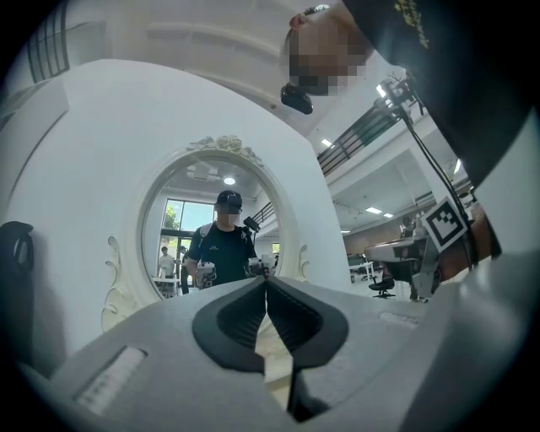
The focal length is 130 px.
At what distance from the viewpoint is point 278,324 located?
3.40 inches

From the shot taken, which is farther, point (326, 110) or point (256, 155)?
point (326, 110)

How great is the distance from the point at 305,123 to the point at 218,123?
4.49 meters

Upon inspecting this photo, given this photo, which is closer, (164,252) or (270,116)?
(164,252)

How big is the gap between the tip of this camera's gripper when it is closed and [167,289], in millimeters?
349

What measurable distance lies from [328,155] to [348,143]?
627 mm

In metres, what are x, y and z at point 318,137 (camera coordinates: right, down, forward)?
(1.757, -2.782, 3.960)

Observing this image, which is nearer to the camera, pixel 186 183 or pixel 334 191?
pixel 186 183

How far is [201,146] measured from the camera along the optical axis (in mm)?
403

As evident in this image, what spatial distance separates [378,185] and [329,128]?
248.3cm

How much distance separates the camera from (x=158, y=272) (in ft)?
0.86

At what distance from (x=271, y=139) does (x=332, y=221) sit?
60.4 centimetres

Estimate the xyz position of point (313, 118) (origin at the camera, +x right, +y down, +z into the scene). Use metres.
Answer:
(1.492, -3.260, 3.565)

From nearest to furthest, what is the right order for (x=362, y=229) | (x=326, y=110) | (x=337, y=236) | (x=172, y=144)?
(x=172, y=144) < (x=337, y=236) < (x=326, y=110) < (x=362, y=229)

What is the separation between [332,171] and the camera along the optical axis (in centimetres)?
298.9

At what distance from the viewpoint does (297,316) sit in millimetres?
67

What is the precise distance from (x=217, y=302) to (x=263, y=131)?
0.84m

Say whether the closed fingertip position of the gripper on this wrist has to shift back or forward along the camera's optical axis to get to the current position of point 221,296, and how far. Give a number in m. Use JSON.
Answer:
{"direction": "back", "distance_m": 0.040}

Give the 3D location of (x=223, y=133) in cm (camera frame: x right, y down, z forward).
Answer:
(-21.3, -37.8, 51.3)

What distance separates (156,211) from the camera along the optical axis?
30.9 centimetres

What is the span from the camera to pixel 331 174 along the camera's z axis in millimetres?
2848

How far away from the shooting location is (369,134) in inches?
84.45

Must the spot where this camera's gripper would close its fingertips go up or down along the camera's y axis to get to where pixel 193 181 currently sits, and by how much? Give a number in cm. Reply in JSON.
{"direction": "up", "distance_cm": 17.2}

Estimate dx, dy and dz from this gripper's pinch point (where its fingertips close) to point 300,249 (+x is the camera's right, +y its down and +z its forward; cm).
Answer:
(10.8, 7.4, 34.3)

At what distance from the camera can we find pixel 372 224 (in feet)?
16.45

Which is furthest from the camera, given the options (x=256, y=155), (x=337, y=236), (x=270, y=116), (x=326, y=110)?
(x=326, y=110)

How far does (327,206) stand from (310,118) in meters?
4.41
